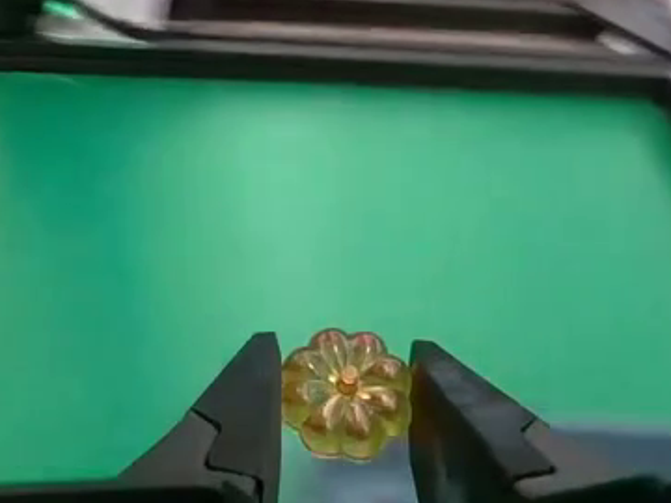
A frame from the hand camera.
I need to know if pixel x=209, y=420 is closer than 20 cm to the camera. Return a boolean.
True
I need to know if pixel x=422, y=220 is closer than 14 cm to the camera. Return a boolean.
False
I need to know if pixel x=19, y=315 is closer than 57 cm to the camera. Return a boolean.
True
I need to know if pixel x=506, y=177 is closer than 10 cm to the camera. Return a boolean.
False
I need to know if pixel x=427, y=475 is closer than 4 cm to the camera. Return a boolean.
False
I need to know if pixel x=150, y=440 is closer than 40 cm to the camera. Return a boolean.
True
